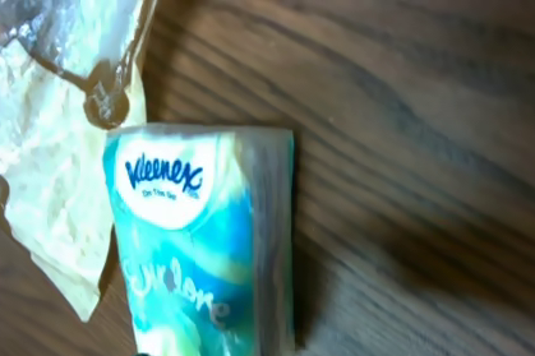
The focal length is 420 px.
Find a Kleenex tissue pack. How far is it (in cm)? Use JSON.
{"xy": [203, 258], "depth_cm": 10.1}
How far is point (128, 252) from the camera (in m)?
0.120
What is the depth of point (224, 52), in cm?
11.9
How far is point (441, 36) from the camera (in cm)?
9.0
